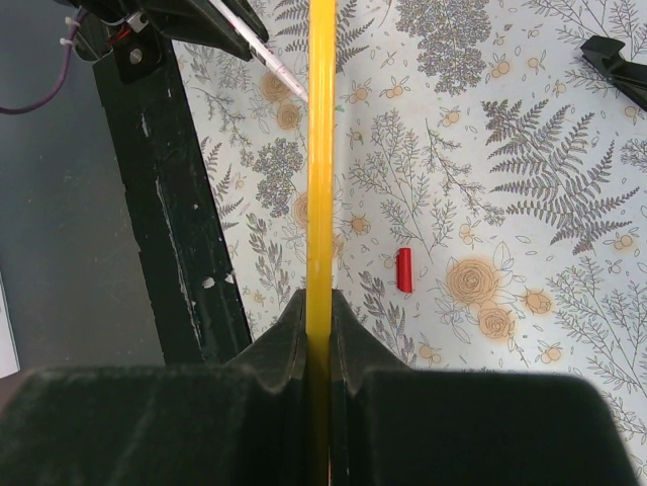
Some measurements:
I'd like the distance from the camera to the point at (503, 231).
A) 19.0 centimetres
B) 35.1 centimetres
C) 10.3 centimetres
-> B
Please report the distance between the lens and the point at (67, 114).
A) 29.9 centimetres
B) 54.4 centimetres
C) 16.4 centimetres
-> B
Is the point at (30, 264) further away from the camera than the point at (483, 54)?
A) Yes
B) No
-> A
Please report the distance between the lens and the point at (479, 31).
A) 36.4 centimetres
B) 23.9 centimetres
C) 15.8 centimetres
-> A
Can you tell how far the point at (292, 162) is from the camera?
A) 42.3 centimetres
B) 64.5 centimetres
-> A
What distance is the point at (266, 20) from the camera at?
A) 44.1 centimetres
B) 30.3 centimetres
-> A
